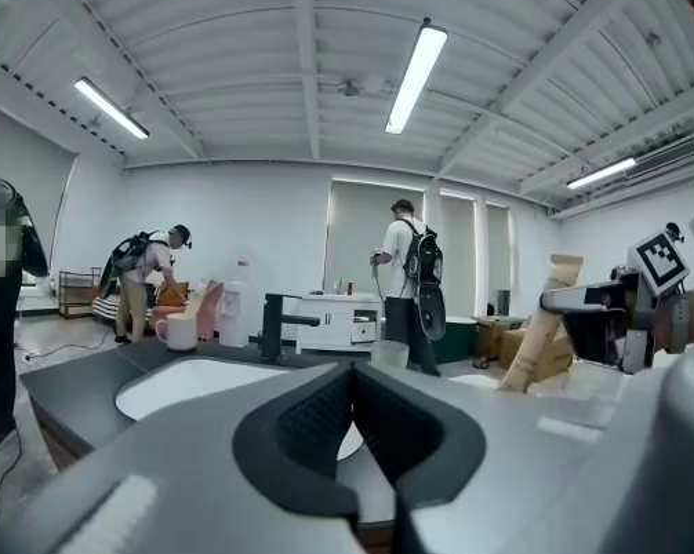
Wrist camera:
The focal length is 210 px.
- Now find how far the surface at column 464, row 363 is from the surface at column 478, row 153. Roughly is fine. Tell me briefly.
- It comes to 3.2 m.
- How far is the surface at column 464, row 363 from me, looking through this camera? Roughly is fine. Tell me briefly.
- The surface at column 464, row 363 sits about 2.6 m away.
- Can you tell how far the surface at column 258, row 270 is from the camera? Roughly is fine. Tell me briefly.
- About 3.0 m from the camera.
- Which one is closer up, the surface at column 478, row 153 or the surface at column 487, row 109? Tell me briefly.
- That would be the surface at column 487, row 109.
- what is distance of the surface at column 247, row 240 to the camera
Roughly is fine. Tell me briefly.
- The surface at column 247, row 240 sits about 3.0 m away.
- Tell me the distance between the camera and the surface at column 382, row 199. Roughly is fine. Tell me briefly.
- The surface at column 382, row 199 sits about 3.3 m away.
